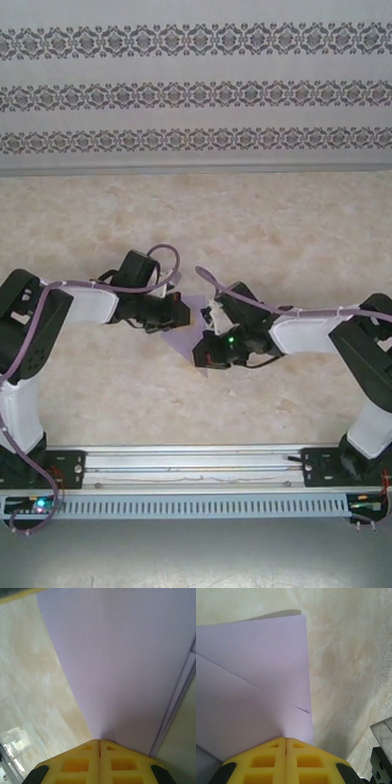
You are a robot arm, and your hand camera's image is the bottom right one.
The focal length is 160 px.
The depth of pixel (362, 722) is 22.2 cm.
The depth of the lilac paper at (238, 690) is 6.7 cm.
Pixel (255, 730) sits 7.8 cm from the camera.
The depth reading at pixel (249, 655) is 6.8 cm.
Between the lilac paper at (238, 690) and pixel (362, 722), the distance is 20.0 cm.
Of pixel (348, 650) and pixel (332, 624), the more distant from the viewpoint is pixel (348, 650).
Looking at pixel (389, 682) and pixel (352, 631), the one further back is pixel (389, 682).
